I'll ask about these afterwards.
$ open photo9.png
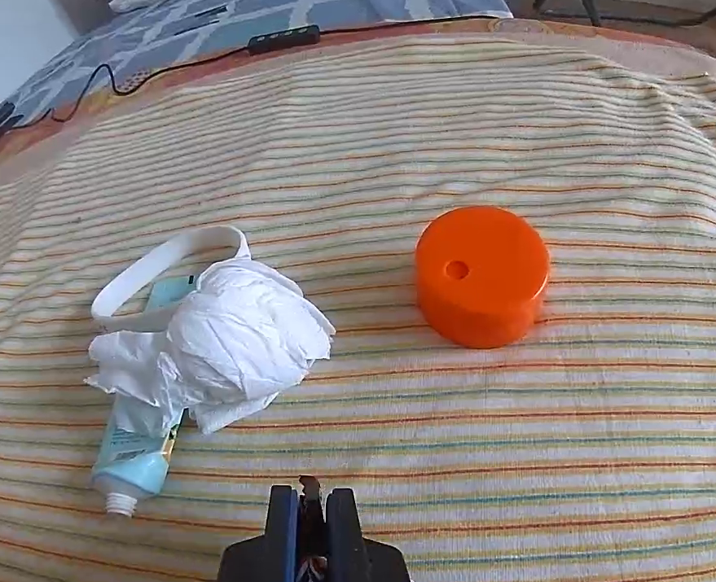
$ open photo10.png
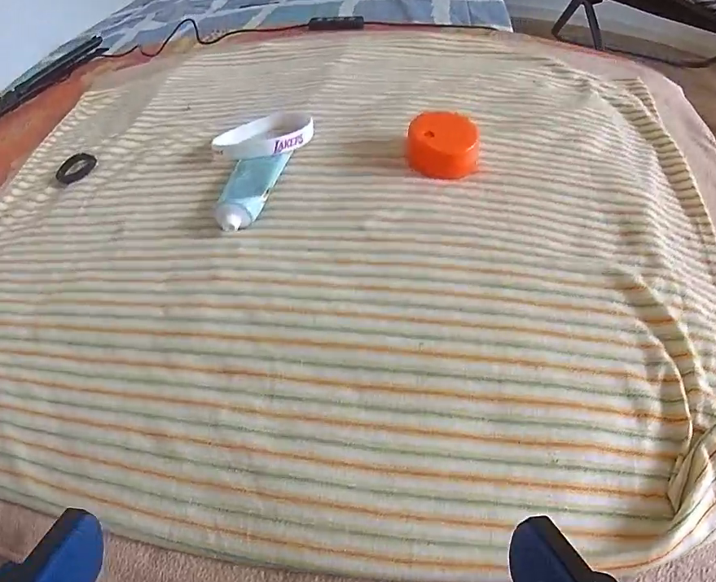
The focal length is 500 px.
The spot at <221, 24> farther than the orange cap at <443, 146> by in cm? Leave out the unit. 45.7
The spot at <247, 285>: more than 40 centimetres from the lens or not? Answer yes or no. No.
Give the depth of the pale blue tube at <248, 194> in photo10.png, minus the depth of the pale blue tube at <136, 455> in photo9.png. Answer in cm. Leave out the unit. 15.1
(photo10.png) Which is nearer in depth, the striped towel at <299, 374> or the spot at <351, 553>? spot at <351, 553>
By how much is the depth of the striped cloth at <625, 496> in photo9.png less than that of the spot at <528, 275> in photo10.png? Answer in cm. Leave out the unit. 12.7
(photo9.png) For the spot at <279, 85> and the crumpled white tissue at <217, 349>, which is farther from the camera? spot at <279, 85>
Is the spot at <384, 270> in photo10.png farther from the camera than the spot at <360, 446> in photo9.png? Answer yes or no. Yes.
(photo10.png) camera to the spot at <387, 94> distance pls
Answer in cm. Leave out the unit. 39.2
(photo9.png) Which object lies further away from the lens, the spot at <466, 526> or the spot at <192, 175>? spot at <192, 175>
